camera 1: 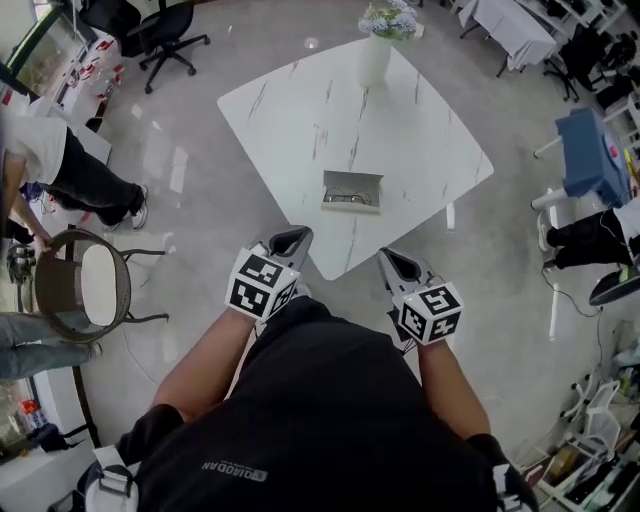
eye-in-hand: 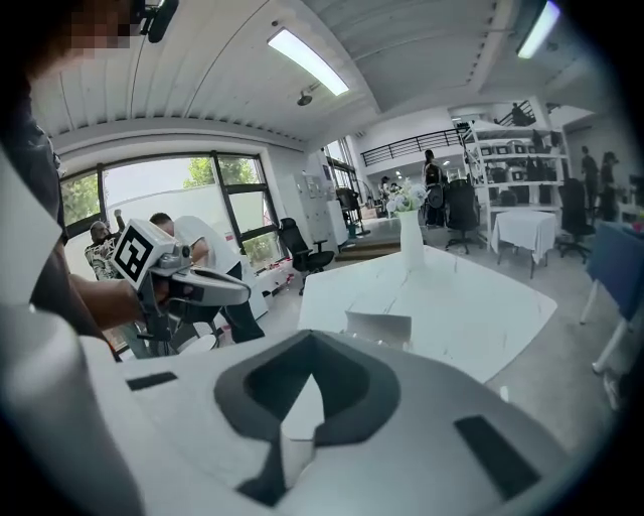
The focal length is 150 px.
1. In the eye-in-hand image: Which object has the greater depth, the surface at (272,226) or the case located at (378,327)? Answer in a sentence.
Between the surface at (272,226) and the case located at (378,327), the more distant from the lens is the surface at (272,226).
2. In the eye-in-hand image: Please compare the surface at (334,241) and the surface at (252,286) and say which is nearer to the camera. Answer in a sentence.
Depth-wise, of the surface at (334,241) and the surface at (252,286), the nearer is the surface at (252,286).
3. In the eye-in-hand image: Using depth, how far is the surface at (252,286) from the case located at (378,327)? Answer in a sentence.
A straight line from the surface at (252,286) to the case located at (378,327) would be 1.85 metres long.
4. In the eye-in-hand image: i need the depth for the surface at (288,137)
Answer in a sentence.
In camera coordinates, the surface at (288,137) has a depth of 2.78 metres.
